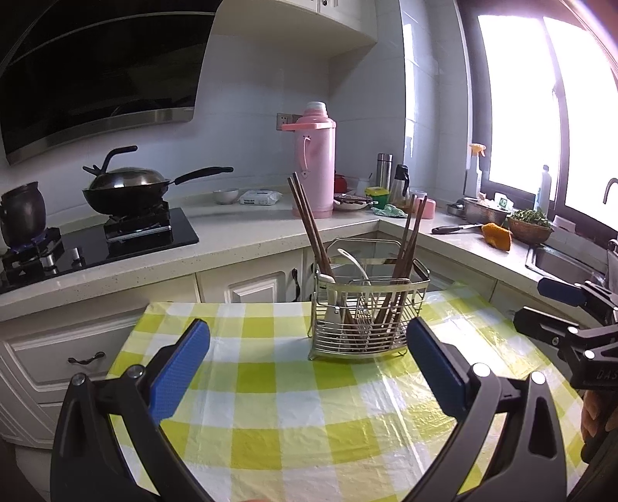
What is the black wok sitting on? The black wok is sitting on the stove.
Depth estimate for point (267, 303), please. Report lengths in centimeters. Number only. 47.4
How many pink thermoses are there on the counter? There is one pink thermos on the counter.
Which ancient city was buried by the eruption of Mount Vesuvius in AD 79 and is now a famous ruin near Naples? Pompeii
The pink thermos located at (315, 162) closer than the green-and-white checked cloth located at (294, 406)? no
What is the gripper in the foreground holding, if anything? Nothing; its jaws are open and empty.
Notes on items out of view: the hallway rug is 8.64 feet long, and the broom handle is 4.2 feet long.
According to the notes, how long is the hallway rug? The hallway rug is 8.64 feet long.
